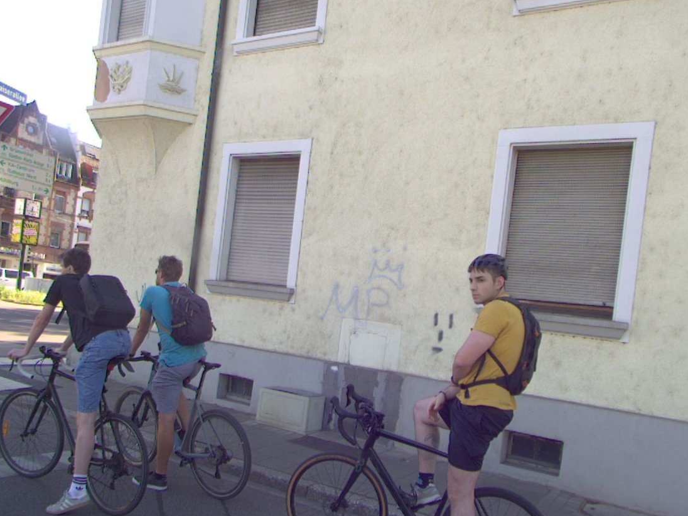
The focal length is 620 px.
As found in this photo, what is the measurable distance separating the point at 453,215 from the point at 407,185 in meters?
0.71

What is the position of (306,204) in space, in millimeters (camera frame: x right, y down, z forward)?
(-488, -661, 8220)

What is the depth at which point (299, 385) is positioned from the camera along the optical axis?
7840mm

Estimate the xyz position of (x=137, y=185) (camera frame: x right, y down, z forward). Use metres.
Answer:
(-3.29, -1.10, 9.92)

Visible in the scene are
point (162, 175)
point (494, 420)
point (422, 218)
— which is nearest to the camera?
point (494, 420)

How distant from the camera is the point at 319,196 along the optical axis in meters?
8.11

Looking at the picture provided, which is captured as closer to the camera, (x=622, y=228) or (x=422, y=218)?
(x=622, y=228)

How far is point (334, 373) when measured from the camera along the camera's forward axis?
7.61 m

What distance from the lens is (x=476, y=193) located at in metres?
7.06

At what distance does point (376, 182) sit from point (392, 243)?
2.51 feet

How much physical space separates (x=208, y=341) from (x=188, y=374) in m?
0.30

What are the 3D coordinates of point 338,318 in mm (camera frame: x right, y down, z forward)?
(-78, 738, 7759)

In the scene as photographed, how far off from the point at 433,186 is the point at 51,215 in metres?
64.9

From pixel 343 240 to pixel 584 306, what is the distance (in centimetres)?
294

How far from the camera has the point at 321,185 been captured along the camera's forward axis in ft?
26.7

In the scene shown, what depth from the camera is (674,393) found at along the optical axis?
5817 millimetres

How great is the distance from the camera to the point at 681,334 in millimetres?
5868

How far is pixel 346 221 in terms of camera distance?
7.84 m

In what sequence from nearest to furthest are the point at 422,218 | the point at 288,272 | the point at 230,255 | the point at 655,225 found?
the point at 655,225
the point at 422,218
the point at 288,272
the point at 230,255

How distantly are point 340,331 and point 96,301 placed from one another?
155 inches

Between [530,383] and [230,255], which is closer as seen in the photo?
[530,383]

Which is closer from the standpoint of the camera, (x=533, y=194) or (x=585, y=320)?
(x=585, y=320)

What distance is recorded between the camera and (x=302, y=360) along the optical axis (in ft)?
25.8
